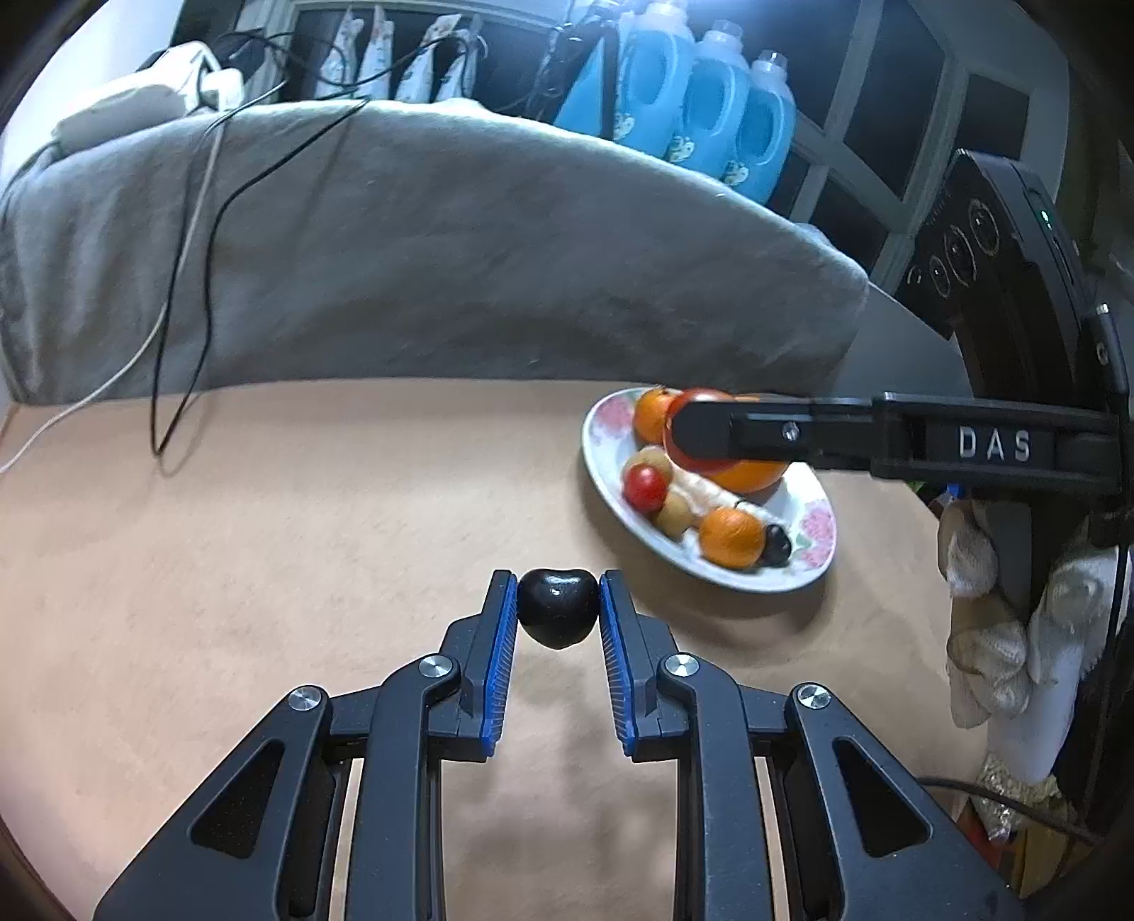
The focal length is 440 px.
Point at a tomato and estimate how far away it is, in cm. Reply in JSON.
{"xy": [643, 487], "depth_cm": 22.2}
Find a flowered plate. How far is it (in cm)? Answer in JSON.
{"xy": [801, 503], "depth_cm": 26.9}
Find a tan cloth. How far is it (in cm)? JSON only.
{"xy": [328, 523], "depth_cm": 19.2}
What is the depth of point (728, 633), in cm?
20.4
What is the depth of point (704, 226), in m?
0.281
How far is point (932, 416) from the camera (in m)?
0.061
